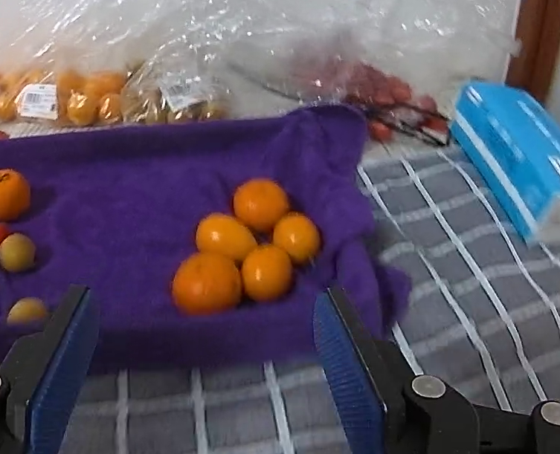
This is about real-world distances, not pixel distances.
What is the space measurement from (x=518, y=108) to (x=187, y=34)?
0.320m

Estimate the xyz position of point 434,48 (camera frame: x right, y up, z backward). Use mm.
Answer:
(180, 194, -469)

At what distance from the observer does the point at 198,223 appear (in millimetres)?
303

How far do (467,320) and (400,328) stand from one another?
43mm

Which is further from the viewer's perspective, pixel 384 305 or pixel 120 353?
pixel 384 305

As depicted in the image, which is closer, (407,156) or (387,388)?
(387,388)

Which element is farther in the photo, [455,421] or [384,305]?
[384,305]

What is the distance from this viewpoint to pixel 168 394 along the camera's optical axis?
23.9cm

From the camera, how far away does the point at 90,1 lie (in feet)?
1.327

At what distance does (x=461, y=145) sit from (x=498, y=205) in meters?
0.081

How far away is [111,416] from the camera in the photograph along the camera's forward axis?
22.5 cm

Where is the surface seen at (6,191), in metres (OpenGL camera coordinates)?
(-0.208, 0.024, -0.305)

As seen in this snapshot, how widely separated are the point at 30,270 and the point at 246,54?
26.6 cm

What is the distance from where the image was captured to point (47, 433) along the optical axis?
0.222ft

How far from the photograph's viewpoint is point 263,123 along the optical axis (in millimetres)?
387

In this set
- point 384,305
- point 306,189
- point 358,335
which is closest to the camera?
point 358,335

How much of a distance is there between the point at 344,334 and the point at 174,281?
189mm

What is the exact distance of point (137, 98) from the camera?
1.392ft

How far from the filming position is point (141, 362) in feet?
0.800

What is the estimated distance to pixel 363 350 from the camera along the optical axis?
9.3 cm

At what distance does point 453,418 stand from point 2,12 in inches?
22.98

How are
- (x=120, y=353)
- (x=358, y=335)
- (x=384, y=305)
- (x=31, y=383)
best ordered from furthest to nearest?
(x=384, y=305)
(x=120, y=353)
(x=358, y=335)
(x=31, y=383)

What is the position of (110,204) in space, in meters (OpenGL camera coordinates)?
(-0.134, 0.016, -0.346)
